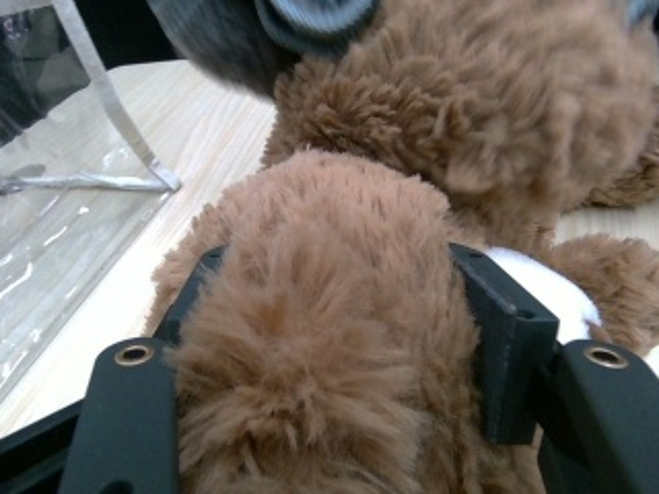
the brown fur seen at (328, 309) distance to camera - 7.4 cm
Euclidean distance the brown fur seen at (328, 309) to the spot at pixel (616, 291) - 11.3 cm
larger camera distance the spot at pixel (344, 433) or the spot at pixel (616, 291) - the spot at pixel (616, 291)
depth offset the spot at pixel (5, 52) relative to the spot at pixel (196, 36) - 12.5 cm
measured distance the spot at pixel (147, 276) to the spot at pixel (5, 52) - 16.3 cm
distance from camera to the spot at pixel (361, 406) - 6.7 cm
